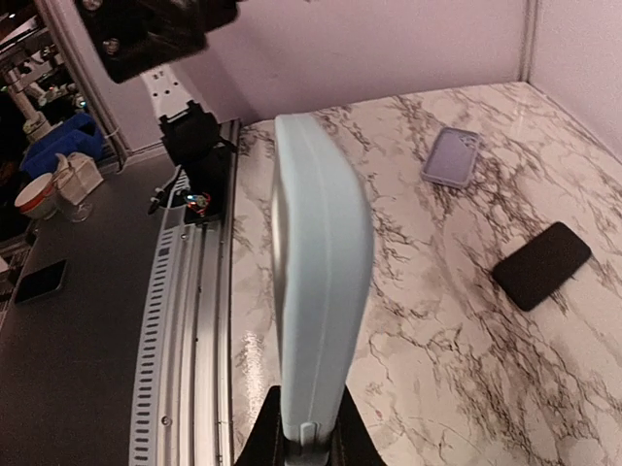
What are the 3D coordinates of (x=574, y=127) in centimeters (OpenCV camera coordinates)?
(55.2, -20.9, 50.3)

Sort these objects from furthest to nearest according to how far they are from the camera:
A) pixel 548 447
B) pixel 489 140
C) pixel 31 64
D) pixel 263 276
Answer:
pixel 31 64
pixel 489 140
pixel 263 276
pixel 548 447

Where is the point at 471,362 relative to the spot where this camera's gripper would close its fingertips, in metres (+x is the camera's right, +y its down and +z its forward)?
(0.169, 0.082, 0.198)

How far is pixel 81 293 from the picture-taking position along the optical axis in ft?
1.503

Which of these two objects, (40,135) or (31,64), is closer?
(31,64)

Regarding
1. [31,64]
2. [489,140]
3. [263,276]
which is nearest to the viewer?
[263,276]

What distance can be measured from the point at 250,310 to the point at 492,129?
523 mm

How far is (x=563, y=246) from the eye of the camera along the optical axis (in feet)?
1.118

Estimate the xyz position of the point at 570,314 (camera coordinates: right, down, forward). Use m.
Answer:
(0.306, 0.096, 0.291)

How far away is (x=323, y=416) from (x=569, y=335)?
36.9 cm

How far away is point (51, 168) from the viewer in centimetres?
67.8

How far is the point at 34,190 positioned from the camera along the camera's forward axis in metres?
0.586

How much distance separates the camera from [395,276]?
381 mm

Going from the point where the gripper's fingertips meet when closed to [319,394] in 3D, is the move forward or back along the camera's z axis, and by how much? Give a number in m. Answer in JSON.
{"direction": "back", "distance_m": 0.038}

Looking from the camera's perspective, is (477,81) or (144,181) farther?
(477,81)

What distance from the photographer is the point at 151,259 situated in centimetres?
47.8

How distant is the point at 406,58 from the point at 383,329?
602 mm

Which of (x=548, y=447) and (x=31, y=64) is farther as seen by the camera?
(x=31, y=64)

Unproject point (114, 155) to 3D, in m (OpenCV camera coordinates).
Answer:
(-0.480, -0.190, 0.747)

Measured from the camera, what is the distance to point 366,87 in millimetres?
704

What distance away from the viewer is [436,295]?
352 millimetres

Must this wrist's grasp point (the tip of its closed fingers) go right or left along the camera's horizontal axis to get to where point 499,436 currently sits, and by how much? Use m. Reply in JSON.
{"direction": "right", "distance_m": 0.182}

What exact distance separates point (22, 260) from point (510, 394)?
878 millimetres

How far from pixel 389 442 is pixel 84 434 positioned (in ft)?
1.177

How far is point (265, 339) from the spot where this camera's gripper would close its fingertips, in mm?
276

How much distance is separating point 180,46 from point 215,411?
0.334 meters

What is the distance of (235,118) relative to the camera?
72.0cm
